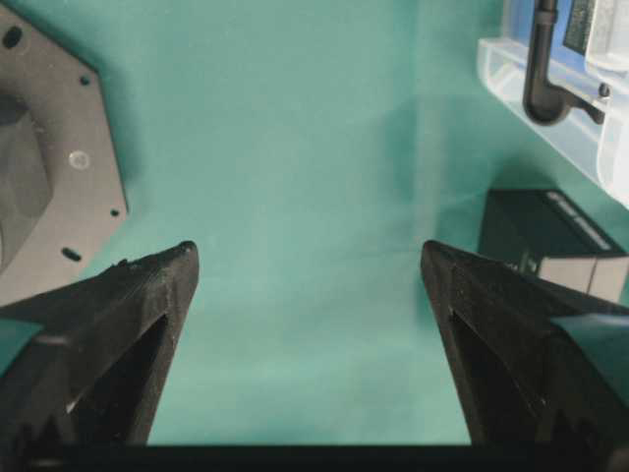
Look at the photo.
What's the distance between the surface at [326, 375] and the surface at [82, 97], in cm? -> 26.4
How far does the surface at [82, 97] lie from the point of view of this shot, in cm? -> 34.9
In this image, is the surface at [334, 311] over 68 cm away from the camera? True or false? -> false
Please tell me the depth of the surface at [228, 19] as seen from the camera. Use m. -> 0.348
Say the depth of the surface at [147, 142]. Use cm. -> 37.5
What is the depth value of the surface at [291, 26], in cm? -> 35.3
